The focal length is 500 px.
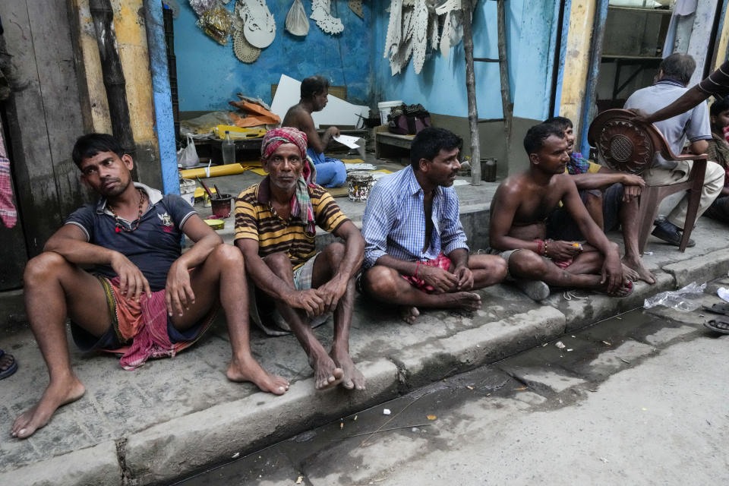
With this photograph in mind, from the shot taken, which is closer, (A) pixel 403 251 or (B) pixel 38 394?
(B) pixel 38 394

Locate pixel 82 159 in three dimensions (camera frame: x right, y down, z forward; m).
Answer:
(-1.44, -0.43, 2.56)

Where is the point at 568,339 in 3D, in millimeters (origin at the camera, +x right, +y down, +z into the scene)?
(1401, 660, 3439)

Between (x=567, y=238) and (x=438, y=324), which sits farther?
(x=567, y=238)

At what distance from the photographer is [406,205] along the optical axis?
128 inches

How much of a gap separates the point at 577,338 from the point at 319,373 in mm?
1979

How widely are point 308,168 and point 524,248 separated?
1696 millimetres

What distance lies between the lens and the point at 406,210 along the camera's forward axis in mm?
3256

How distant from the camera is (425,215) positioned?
343 cm

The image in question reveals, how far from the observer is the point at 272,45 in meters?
8.77

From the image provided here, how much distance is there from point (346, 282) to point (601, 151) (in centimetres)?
299

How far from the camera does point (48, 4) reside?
10.0ft

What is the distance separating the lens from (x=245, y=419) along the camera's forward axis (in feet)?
7.43

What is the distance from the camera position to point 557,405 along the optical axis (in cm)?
262

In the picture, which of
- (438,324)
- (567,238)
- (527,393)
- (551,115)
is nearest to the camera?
(527,393)

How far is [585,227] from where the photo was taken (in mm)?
3822

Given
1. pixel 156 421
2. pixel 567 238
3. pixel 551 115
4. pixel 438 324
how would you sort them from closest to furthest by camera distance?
pixel 156 421 → pixel 438 324 → pixel 567 238 → pixel 551 115

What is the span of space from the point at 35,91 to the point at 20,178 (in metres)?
0.55

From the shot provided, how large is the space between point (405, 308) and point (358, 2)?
7.69 meters

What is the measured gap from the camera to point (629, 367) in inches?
118

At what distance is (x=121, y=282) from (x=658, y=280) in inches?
156

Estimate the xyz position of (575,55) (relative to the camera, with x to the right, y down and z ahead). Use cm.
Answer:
(230, -205, 547)

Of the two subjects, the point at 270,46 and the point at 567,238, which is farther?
the point at 270,46
